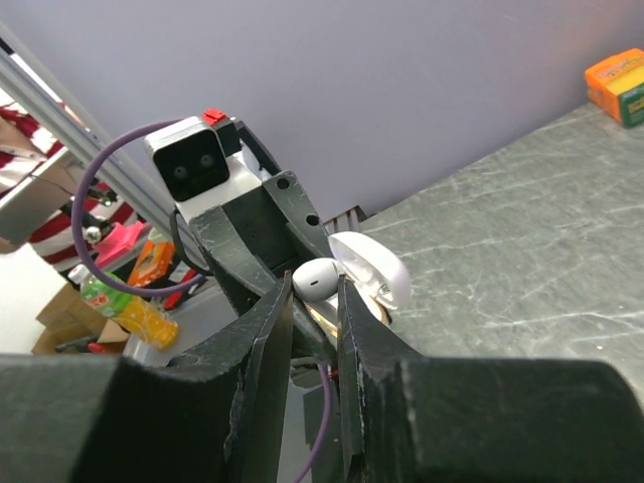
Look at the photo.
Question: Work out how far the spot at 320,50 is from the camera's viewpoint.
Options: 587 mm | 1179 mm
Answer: 587 mm

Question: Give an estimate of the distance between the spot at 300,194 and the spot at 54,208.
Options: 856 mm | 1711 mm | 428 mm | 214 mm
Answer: 856 mm

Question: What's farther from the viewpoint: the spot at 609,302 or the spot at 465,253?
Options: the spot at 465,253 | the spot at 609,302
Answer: the spot at 465,253

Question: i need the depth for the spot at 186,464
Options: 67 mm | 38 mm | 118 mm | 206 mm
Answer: 38 mm

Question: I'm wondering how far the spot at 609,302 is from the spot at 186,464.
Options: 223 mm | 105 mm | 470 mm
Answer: 470 mm

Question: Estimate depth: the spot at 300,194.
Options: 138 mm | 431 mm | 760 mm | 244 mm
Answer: 244 mm

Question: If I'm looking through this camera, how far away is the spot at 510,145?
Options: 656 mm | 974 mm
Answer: 656 mm

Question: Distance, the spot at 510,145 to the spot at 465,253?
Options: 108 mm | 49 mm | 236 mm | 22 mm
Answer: 236 mm

